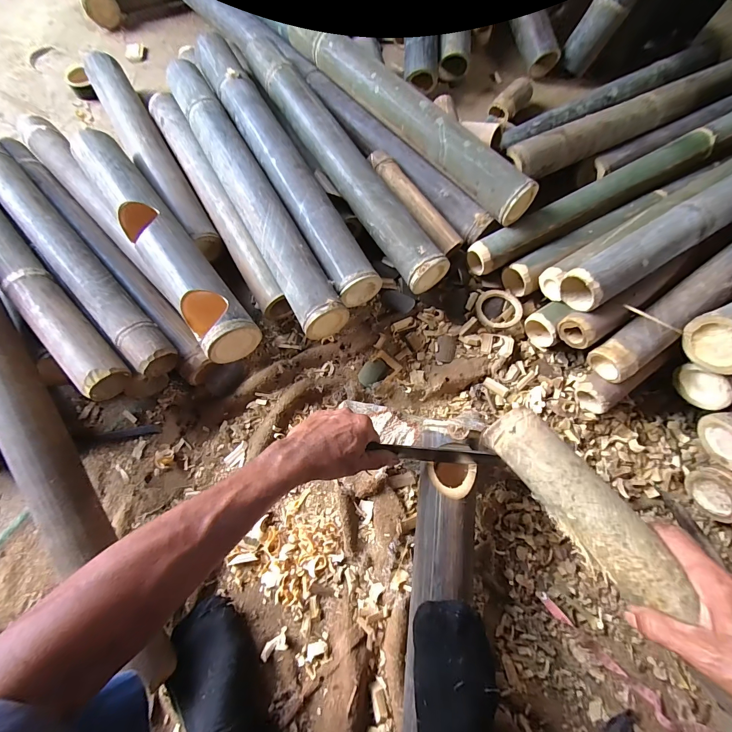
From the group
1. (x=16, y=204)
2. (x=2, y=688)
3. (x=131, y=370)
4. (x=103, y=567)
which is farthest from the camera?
(x=16, y=204)

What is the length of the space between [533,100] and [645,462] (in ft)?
2.772

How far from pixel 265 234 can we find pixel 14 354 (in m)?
0.390

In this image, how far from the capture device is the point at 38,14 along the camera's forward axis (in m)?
0.879

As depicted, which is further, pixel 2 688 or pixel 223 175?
pixel 223 175

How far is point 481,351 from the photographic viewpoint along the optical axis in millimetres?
605

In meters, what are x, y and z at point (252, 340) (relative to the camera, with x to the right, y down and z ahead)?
(-0.169, -0.038, 0.516)

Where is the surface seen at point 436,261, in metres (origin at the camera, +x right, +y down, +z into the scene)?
(0.111, -0.164, 0.537)

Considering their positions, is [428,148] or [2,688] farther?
[428,148]

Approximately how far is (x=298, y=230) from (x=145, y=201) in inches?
9.53

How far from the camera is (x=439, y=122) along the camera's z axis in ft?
1.943

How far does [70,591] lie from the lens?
24.3cm

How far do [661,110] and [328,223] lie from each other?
0.719m

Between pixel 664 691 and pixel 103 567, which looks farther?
pixel 664 691

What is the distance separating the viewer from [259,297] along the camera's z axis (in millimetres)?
586

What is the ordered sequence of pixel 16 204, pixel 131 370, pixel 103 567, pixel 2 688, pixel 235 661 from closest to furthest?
pixel 2 688 → pixel 103 567 → pixel 235 661 → pixel 131 370 → pixel 16 204

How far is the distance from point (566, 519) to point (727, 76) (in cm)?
100.4

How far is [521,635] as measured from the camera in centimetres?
48.9

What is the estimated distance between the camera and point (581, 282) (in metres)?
0.496

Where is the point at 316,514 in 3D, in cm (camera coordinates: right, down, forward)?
(-7.6, 23.1, 53.5)

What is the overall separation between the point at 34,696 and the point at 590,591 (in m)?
0.616

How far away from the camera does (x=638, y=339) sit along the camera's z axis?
0.492 meters

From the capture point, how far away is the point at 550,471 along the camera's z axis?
14.54 inches
